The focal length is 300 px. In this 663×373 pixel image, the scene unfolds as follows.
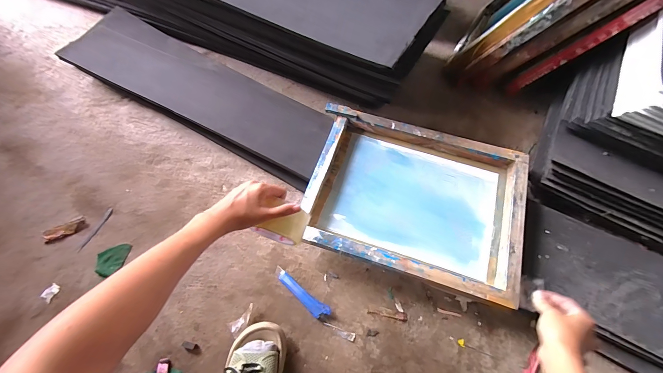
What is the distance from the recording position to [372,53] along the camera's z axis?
622mm

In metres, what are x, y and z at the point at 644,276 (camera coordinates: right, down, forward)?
(0.634, 0.181, 0.602)

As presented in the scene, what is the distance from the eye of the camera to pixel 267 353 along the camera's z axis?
539 mm

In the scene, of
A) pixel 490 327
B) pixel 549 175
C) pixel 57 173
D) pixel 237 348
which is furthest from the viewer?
pixel 57 173

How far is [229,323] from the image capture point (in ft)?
1.96

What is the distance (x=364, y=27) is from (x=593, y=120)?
52.5cm

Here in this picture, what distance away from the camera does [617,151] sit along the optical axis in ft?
2.18

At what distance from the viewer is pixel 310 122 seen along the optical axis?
0.78 metres

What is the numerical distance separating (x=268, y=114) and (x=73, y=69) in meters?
0.64

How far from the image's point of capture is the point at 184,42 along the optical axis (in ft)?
3.11

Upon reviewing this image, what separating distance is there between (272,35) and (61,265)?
753 millimetres

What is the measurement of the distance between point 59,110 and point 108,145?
0.20 metres

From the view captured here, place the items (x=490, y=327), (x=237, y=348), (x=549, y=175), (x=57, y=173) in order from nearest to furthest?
(x=237, y=348)
(x=490, y=327)
(x=549, y=175)
(x=57, y=173)

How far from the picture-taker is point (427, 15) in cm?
67.6

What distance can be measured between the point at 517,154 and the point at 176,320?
82.5 centimetres

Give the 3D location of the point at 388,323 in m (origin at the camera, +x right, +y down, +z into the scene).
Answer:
(0.118, 0.282, 0.615)

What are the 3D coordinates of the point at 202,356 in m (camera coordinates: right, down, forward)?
(-0.248, 0.328, 0.574)

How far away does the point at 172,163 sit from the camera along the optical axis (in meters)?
0.77

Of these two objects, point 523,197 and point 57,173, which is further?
point 57,173

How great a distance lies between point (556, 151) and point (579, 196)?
0.11 meters

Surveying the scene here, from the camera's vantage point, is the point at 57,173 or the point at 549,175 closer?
the point at 549,175

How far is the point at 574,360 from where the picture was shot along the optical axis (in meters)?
0.32
